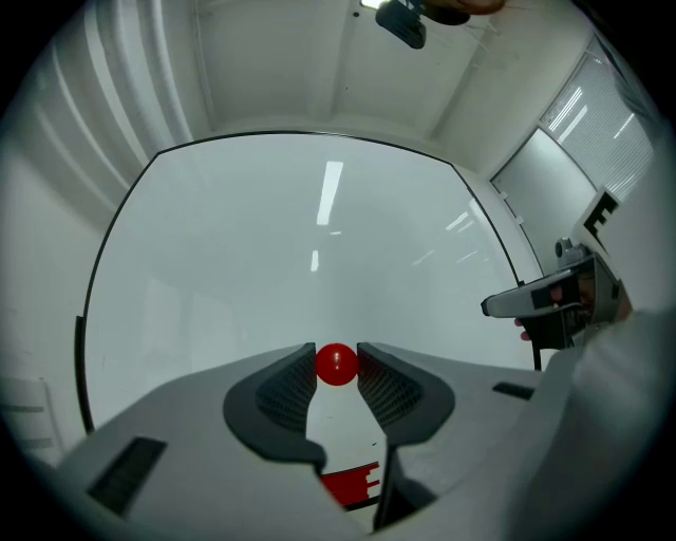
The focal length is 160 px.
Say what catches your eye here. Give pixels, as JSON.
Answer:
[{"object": "round red magnet", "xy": [337, 365]}]

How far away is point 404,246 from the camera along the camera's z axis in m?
0.300

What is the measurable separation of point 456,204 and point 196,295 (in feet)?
2.236

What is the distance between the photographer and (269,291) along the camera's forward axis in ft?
0.733

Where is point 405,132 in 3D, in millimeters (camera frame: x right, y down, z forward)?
(940, -1875, 1693)

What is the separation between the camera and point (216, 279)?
0.214m

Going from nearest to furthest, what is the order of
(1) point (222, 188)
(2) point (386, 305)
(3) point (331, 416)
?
(3) point (331, 416) < (2) point (386, 305) < (1) point (222, 188)

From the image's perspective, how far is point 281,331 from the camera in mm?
204

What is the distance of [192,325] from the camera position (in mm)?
180

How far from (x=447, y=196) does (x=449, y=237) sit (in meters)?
0.190

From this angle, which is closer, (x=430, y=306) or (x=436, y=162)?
(x=430, y=306)

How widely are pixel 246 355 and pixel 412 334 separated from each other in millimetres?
249

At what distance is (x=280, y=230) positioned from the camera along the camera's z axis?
0.266 m

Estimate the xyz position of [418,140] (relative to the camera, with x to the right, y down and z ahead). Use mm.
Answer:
(1153, -1811, 1727)

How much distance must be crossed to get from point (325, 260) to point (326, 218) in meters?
0.090

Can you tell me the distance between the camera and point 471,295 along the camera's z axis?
0.285 meters

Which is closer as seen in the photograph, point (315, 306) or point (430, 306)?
point (315, 306)

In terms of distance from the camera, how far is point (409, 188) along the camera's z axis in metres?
0.388
